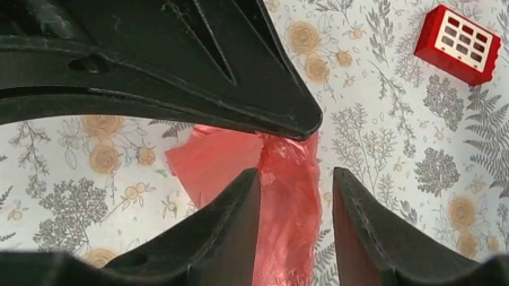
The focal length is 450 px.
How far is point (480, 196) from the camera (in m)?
0.56
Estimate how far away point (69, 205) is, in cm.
42.4
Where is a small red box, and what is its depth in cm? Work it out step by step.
Location: (453, 42)
Edges: (423, 27), (495, 65)
Apparent size = sqrt((495 - 423)**2 + (65 - 27)**2) = 81 px
Actual size ~ 10.3 cm
Depth = focal length * actual size / apparent size = 450 * 10.3 / 81 = 57.2 cm
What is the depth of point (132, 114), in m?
0.14
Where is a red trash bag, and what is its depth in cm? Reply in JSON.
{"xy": [217, 154], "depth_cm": 45.4}
